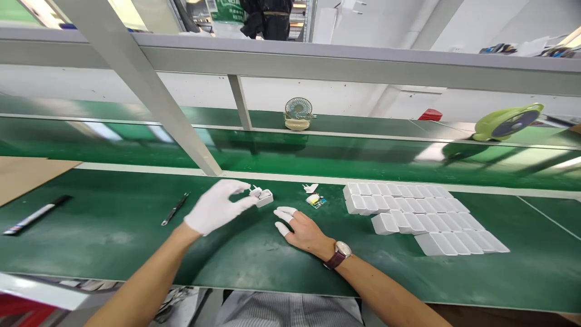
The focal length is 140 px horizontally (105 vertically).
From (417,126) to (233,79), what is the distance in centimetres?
138.4

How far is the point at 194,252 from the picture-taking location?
1.117 feet

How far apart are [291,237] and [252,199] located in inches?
6.40

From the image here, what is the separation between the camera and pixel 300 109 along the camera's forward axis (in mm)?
788

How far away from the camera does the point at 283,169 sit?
175.3cm

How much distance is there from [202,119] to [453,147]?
213.2cm

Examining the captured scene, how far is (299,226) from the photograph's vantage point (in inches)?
12.78

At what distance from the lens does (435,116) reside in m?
2.102

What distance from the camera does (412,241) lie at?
15.29 inches

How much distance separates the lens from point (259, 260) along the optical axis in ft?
1.095

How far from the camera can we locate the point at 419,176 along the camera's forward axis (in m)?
0.612

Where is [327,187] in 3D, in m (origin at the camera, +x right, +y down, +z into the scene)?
(0.126, 0.110, 0.524)

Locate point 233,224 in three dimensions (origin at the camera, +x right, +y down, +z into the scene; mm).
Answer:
(-167, 220, 398)

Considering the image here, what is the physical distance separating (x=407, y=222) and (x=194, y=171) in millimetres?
717

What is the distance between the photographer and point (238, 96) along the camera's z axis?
2.156 ft

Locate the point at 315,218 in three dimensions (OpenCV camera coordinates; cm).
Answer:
(6.6, 20.9, 41.7)
